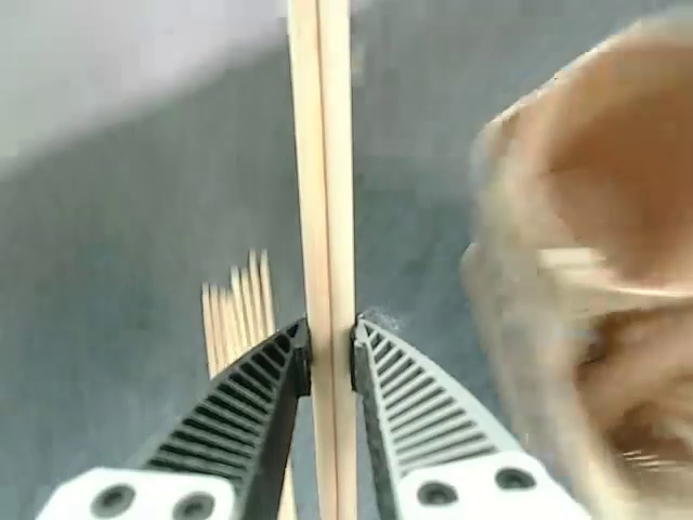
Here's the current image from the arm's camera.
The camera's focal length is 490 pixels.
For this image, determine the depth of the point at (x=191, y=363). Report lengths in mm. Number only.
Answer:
339
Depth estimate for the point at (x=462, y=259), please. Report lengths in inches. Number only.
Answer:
12.4
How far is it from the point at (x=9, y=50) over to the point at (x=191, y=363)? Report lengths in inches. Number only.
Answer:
9.3
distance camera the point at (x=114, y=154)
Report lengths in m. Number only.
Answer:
0.383
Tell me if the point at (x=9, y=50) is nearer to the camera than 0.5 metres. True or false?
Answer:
True
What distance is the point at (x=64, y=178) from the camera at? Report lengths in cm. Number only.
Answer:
38.8
